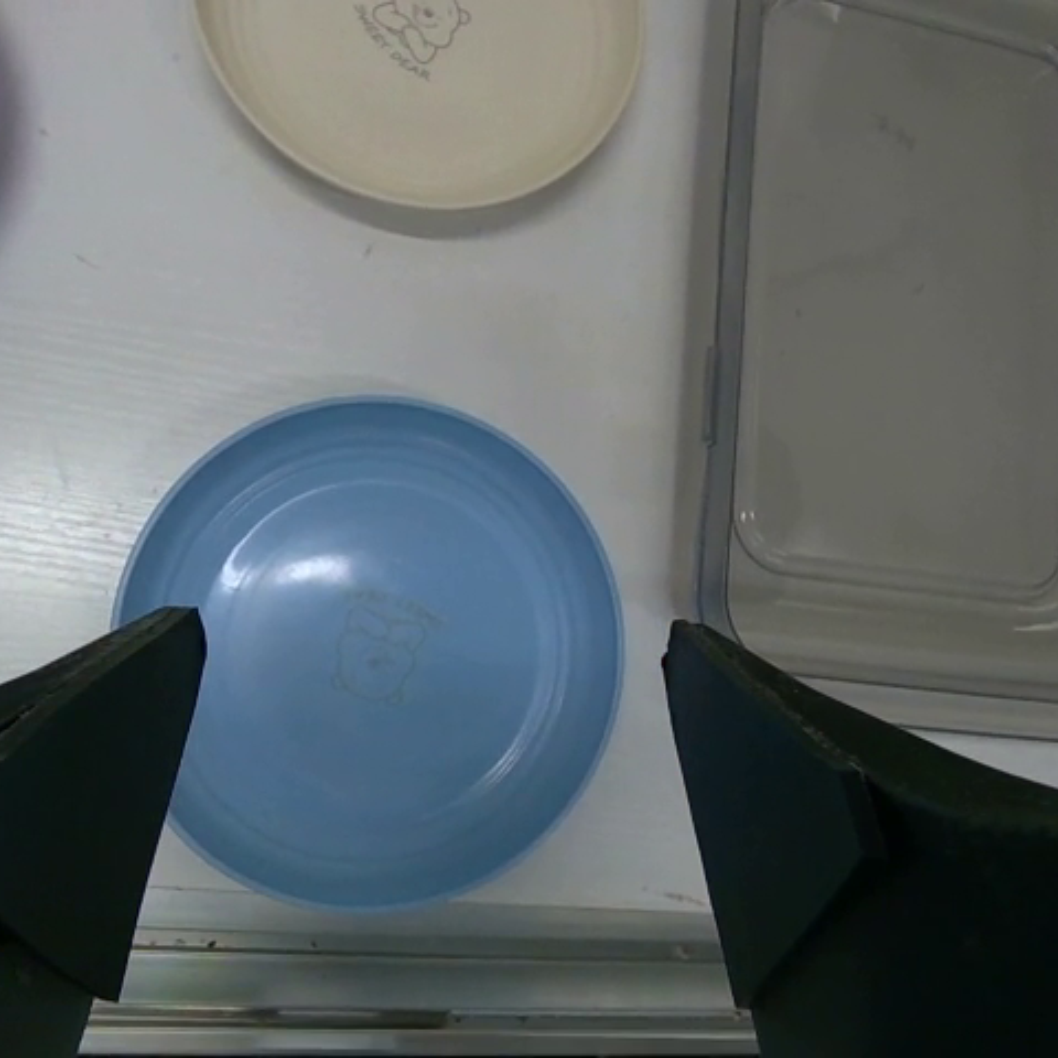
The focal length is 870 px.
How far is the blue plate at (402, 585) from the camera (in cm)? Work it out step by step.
True size ≈ 19.8 cm
Edge pixels: (314, 406), (443, 897)
Size in pixels = √((443 - 314)² + (897 - 406)²) = 508 px
Depth = focal length · true size / size in pixels = 870 · 19.8 / 508 = 33.9 cm
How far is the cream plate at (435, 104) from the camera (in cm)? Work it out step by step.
True size ≈ 16.9 cm
Edge pixels: (239, 104), (624, 104)
Size in pixels = 624 - 239 = 385 px
Depth = focal length · true size / size in pixels = 870 · 16.9 / 385 = 38.2 cm
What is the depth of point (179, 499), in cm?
32.7
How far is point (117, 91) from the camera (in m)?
0.358
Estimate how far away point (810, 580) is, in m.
0.400
